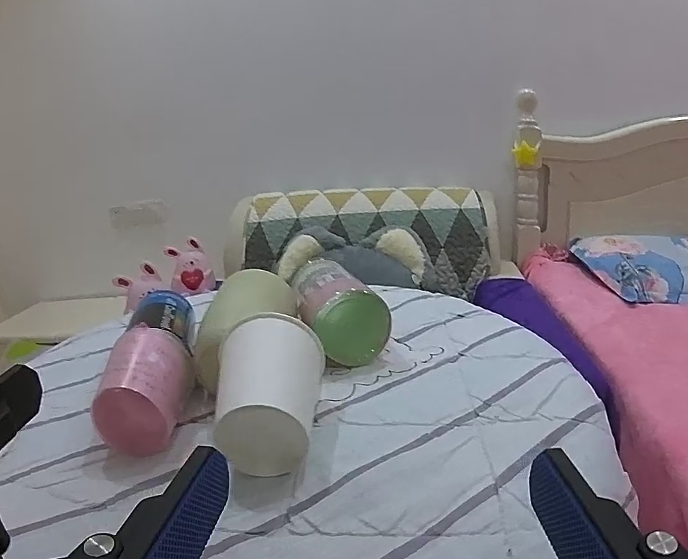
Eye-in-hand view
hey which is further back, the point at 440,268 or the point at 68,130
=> the point at 68,130
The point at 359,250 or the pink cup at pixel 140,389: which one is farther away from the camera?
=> the point at 359,250
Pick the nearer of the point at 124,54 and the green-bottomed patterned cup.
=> the green-bottomed patterned cup
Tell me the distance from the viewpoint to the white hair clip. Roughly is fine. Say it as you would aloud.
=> no white hair clip visible
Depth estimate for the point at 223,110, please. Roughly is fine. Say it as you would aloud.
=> one hundred thirty-two centimetres
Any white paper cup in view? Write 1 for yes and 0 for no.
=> 1
